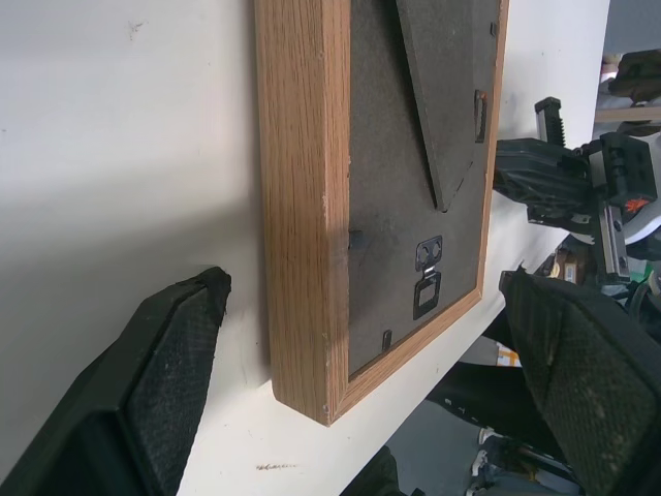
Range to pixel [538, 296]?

83 millimetres

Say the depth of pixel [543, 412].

81 millimetres

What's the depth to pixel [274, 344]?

110 millimetres

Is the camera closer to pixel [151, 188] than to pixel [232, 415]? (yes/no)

yes

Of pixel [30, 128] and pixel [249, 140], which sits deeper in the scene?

pixel [249, 140]

